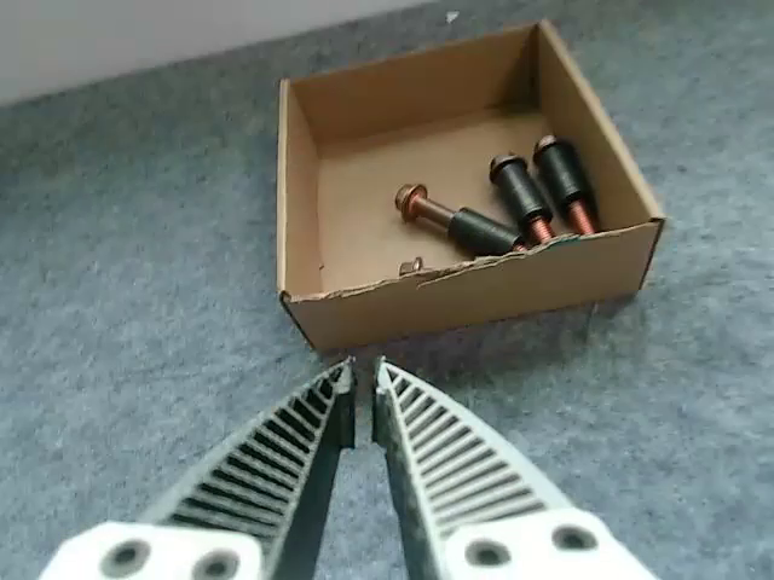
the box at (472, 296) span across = 151mm
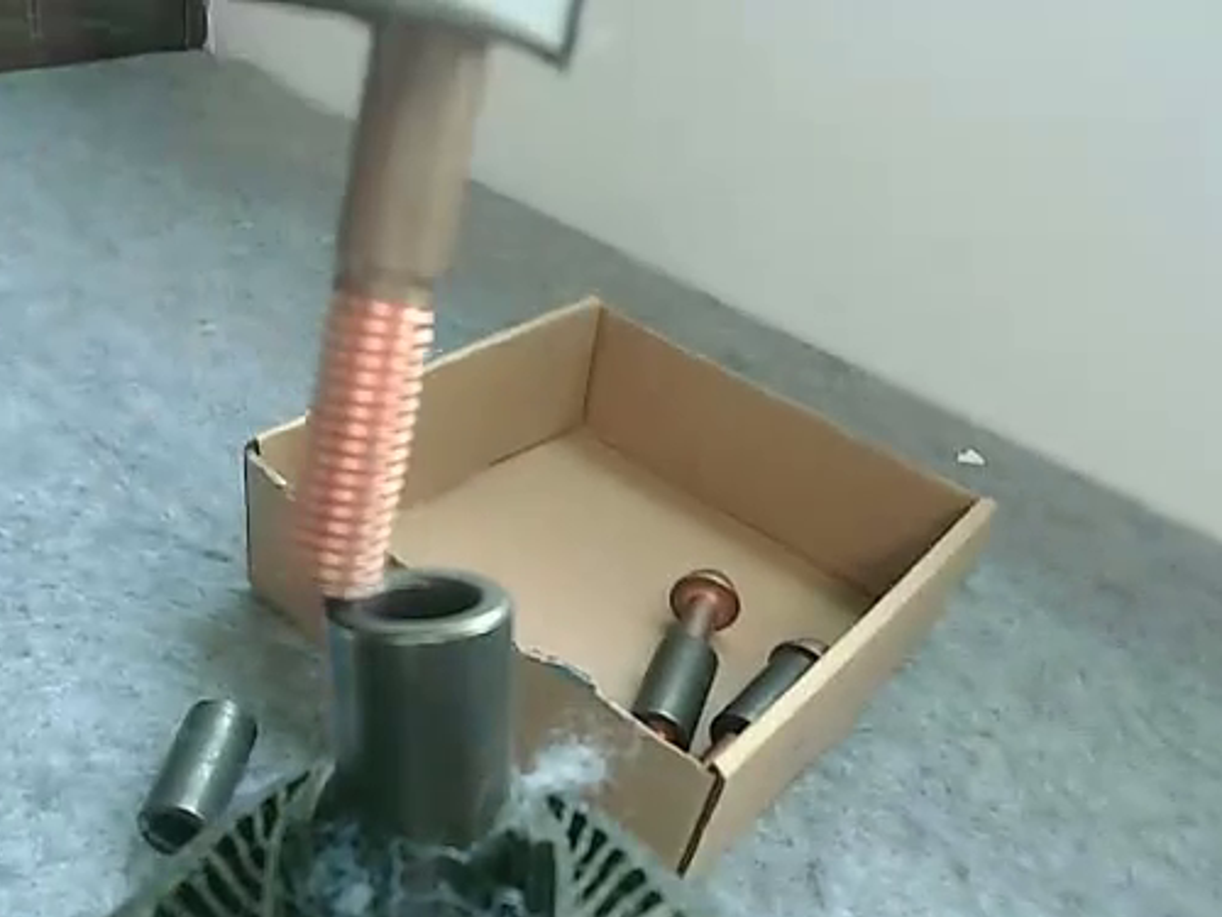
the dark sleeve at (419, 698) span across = 17mm
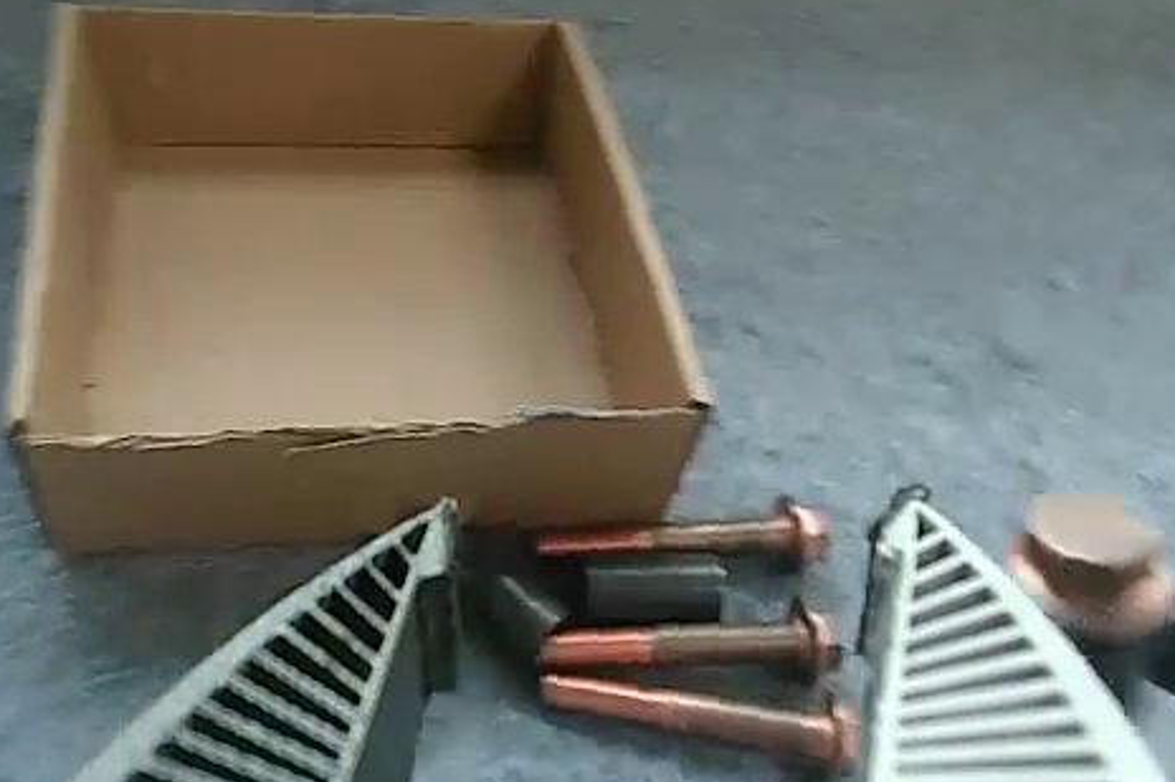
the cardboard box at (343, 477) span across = 153mm
